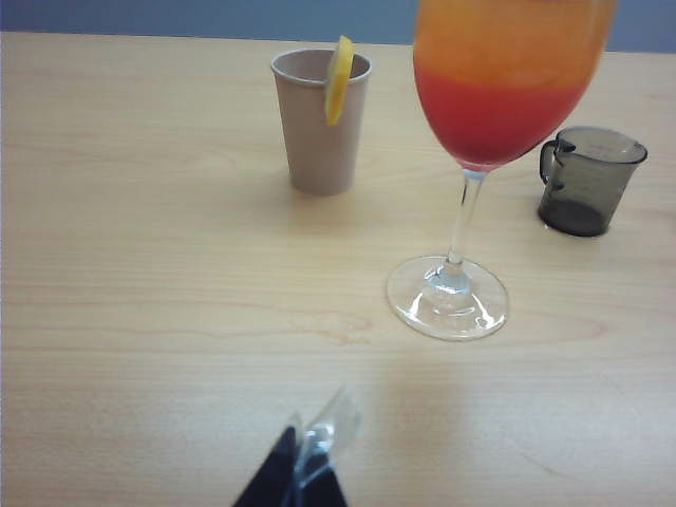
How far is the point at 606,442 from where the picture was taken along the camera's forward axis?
22.2 cm

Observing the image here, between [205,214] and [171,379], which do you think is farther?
[205,214]

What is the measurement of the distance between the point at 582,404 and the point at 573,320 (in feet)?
0.19

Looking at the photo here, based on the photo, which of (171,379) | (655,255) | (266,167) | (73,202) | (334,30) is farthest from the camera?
(334,30)

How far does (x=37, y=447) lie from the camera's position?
0.21 m

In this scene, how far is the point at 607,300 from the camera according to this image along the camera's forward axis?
296 millimetres

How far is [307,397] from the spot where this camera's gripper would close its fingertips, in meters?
0.14

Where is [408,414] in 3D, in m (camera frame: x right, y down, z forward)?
(0.029, 0.076, 0.229)

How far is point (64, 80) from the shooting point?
550mm

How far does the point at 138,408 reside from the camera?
0.23 metres

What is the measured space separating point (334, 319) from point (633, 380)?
16.0 centimetres

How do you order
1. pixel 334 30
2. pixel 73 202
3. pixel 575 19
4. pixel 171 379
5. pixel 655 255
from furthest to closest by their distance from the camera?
pixel 334 30 → pixel 73 202 → pixel 655 255 → pixel 171 379 → pixel 575 19

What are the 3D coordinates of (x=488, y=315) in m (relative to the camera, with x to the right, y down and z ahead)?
(0.083, 0.035, 0.281)

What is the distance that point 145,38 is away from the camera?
2.268 ft

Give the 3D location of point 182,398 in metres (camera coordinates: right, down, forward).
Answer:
(-0.079, 0.069, 0.232)

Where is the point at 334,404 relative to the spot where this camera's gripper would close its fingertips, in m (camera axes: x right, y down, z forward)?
(0.003, 0.034, 0.138)

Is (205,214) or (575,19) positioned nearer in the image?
(575,19)

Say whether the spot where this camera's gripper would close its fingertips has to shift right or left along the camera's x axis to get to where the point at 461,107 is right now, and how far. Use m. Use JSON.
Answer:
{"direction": "right", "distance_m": 0.055}

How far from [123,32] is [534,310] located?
707 mm

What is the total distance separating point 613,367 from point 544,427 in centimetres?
6.1

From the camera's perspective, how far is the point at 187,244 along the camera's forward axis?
12.79 inches

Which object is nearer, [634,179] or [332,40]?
[634,179]

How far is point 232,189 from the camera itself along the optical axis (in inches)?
14.98

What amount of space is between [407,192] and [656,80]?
1.498 feet

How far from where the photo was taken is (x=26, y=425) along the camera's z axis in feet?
0.72

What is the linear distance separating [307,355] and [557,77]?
0.566ft

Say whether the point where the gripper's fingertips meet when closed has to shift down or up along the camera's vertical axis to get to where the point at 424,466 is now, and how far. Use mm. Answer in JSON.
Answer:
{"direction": "down", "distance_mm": 54}
